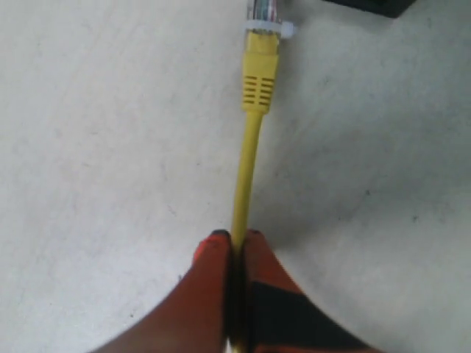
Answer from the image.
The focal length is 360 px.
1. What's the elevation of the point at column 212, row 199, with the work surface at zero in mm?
Roughly 0 mm.
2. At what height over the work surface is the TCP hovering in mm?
Roughly 17 mm.
